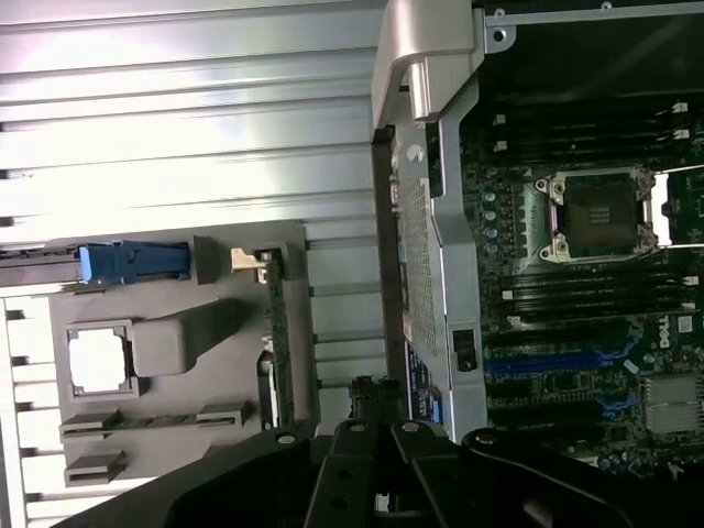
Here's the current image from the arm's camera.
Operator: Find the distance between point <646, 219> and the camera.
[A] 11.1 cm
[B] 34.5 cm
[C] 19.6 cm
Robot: B
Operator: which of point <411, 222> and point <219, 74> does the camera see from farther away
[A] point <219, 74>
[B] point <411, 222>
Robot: A
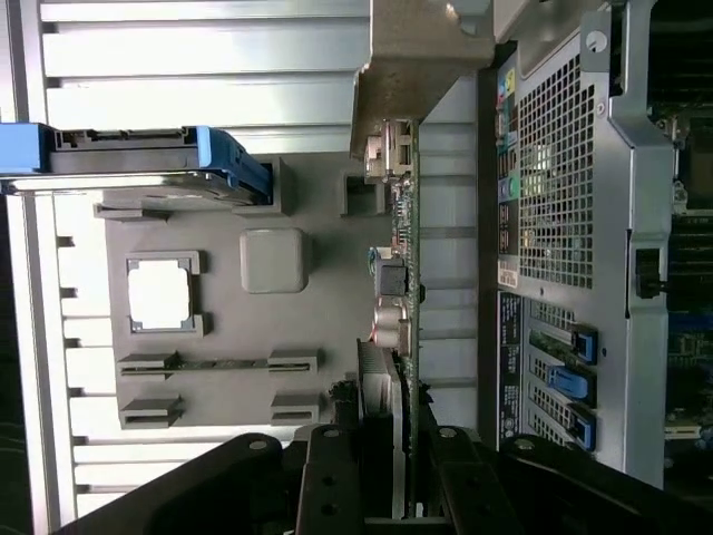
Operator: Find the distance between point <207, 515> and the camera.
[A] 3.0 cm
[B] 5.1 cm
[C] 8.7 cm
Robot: C
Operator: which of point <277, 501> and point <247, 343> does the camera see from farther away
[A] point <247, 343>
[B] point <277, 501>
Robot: A
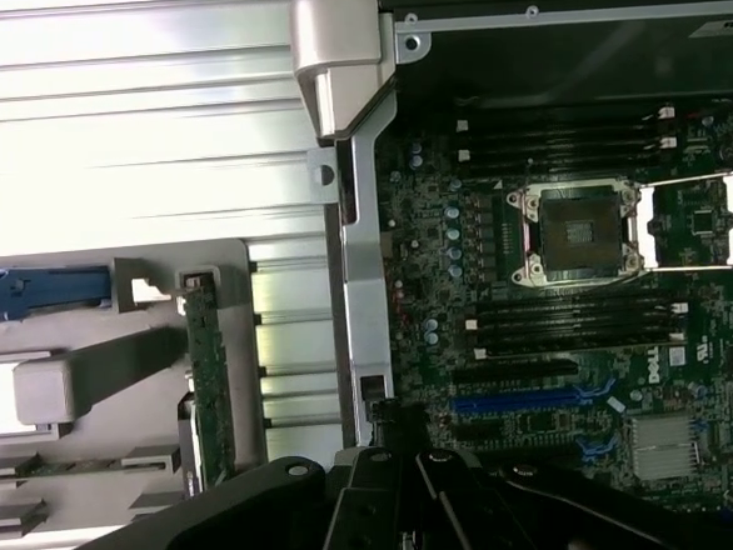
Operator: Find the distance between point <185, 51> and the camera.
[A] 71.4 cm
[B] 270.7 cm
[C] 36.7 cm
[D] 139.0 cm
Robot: C
